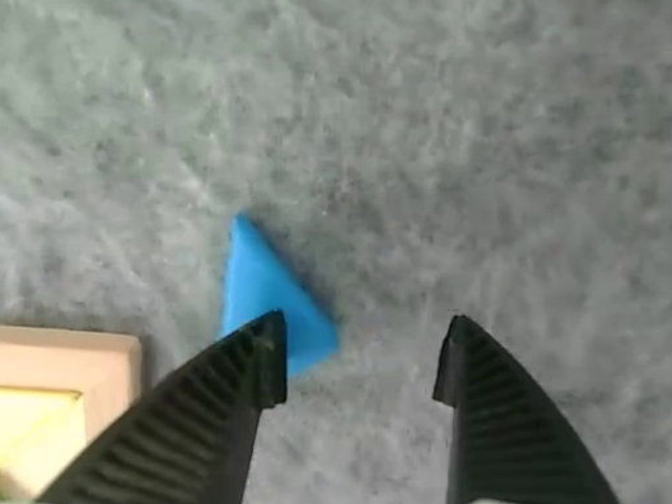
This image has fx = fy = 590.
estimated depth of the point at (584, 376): 13.3 centimetres
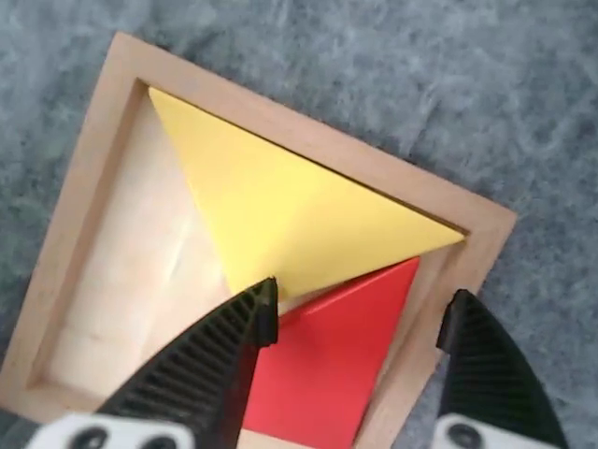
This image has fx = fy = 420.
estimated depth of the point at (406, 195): 12.1 centimetres
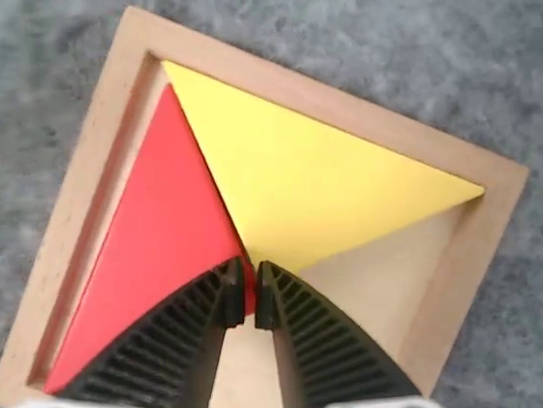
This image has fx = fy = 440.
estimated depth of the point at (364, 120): 12.4 centimetres
